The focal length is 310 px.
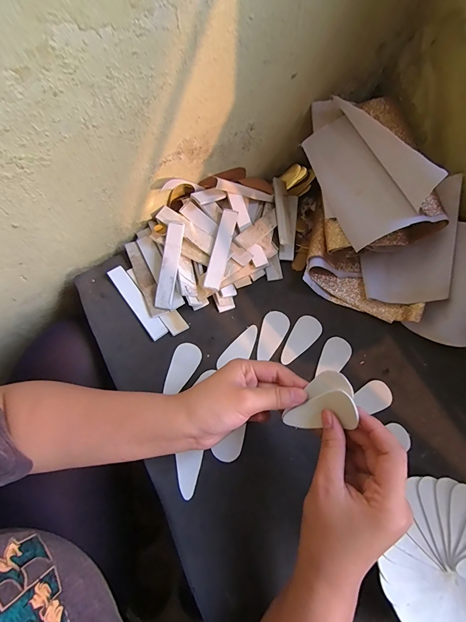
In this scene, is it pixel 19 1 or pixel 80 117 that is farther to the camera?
pixel 80 117

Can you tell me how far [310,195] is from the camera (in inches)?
18.17

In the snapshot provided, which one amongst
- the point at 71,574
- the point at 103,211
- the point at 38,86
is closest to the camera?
the point at 38,86

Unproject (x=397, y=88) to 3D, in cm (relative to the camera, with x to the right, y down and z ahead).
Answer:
(20.4, -27.6, 38.9)

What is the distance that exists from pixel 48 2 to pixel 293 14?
0.203 m

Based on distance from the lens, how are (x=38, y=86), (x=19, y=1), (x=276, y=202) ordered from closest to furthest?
(x=19, y=1) → (x=38, y=86) → (x=276, y=202)

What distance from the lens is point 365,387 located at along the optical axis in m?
0.365

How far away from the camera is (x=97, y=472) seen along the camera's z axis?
1.357 ft

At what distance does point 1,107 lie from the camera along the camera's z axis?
22.8 cm

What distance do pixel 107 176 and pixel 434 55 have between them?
372 millimetres

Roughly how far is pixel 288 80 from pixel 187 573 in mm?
503

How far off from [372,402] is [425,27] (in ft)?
1.337

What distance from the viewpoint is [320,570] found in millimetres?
218

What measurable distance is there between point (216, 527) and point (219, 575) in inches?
1.46

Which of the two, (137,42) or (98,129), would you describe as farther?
(98,129)

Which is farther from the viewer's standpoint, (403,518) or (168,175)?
(168,175)

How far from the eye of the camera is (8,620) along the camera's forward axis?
19.9 centimetres

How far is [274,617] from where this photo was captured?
24.1 centimetres

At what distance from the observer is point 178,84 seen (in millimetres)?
278

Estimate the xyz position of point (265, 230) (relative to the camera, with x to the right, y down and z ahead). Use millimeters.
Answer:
(42, -104, 401)

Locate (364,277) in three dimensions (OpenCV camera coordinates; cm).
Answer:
(17.0, -4.3, 40.7)

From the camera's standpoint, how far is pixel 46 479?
1.212 ft

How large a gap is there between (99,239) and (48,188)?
0.317 ft
